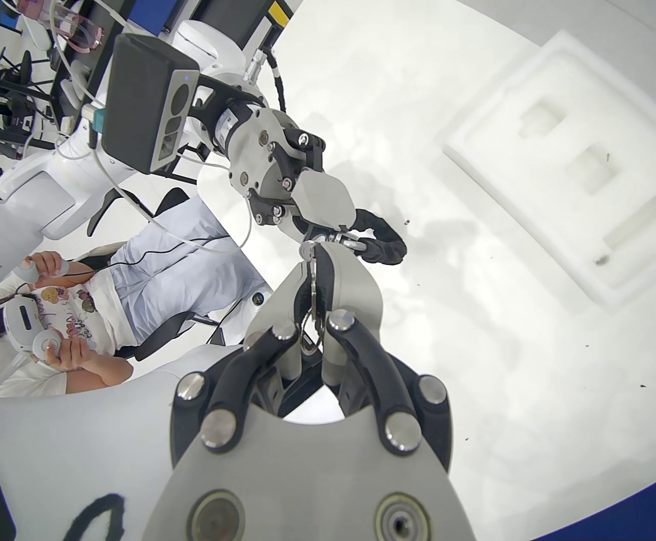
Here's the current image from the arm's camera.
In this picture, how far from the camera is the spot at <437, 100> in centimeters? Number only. 38.1
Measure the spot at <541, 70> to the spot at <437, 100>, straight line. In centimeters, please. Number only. 13.9
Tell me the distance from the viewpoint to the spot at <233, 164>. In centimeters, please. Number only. 21.7
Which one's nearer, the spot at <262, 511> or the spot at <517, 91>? spot at <262, 511>
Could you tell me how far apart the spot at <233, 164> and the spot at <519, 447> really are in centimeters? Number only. 56.4
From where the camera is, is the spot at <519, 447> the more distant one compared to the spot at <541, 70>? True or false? True
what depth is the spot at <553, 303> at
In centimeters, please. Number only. 32.9
